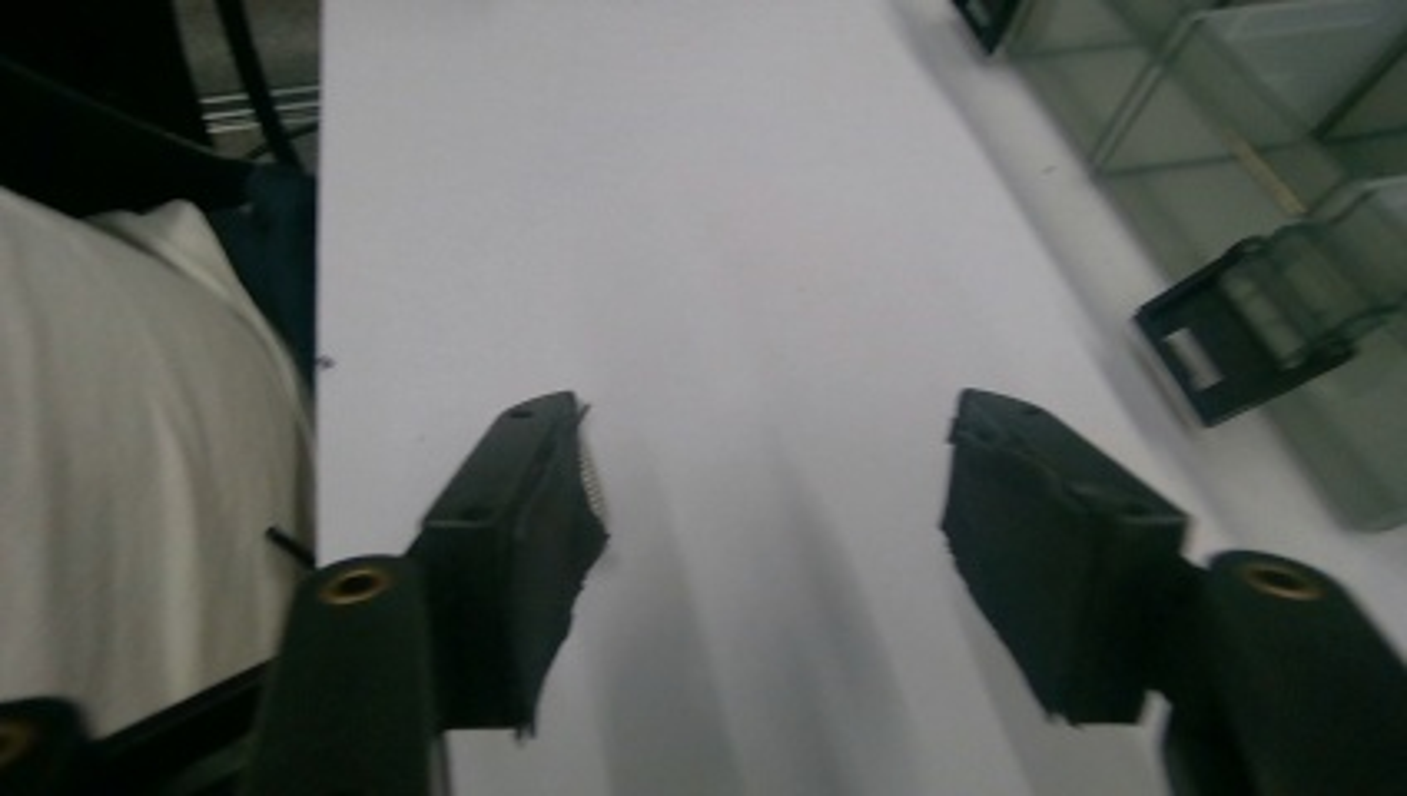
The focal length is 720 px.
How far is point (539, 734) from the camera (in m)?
0.111
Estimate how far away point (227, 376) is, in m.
0.180
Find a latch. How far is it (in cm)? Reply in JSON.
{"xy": [1219, 339], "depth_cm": 13.4}
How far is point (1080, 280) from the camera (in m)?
0.161
